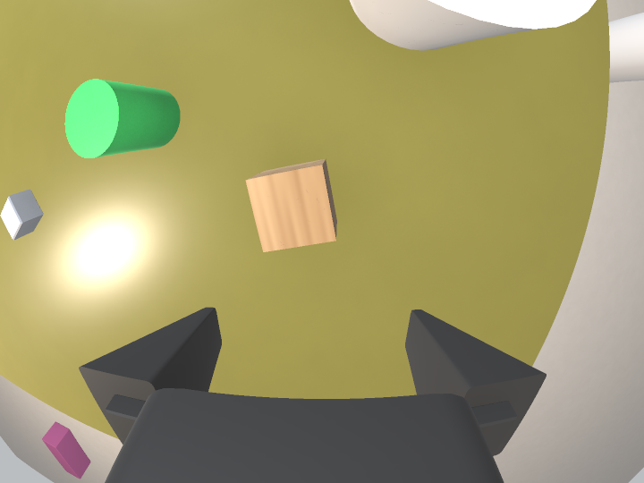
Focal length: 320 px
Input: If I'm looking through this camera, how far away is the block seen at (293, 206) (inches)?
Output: 4.6 inches.
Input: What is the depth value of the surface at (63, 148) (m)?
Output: 0.142 meters.
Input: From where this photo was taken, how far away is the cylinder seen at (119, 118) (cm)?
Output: 9.0 centimeters.
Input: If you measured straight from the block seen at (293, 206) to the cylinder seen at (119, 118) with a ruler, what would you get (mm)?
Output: 73 millimeters.
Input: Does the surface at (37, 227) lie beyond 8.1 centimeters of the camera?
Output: Yes.
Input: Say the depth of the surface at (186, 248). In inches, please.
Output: 6.2 inches.
